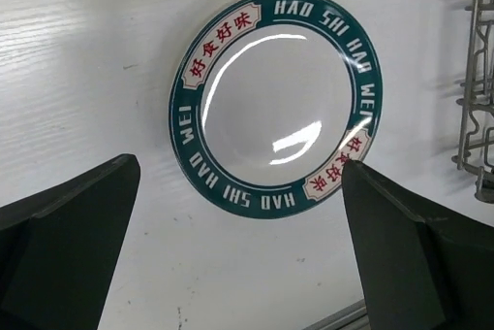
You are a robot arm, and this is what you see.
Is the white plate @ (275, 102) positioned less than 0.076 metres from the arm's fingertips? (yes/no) no
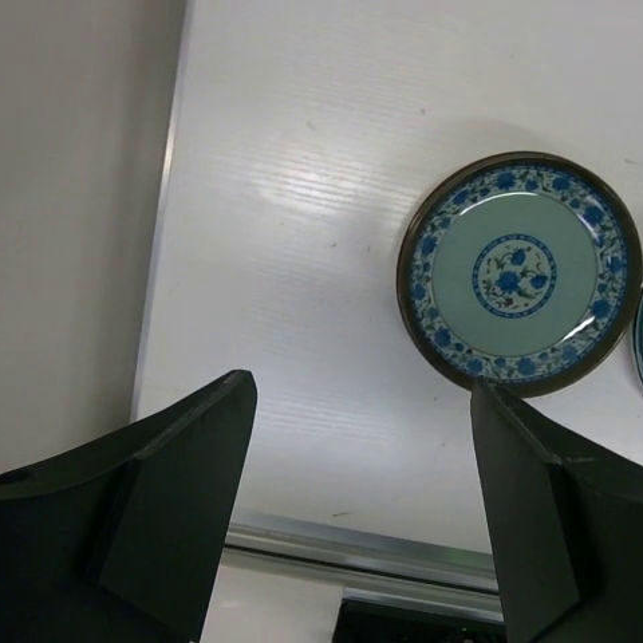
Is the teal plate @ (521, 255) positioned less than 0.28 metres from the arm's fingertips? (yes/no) yes
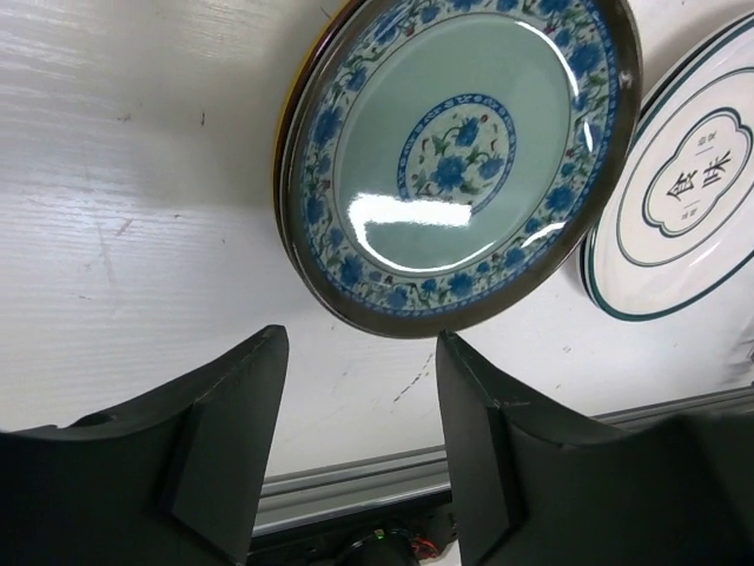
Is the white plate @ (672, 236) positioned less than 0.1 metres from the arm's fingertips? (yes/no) no
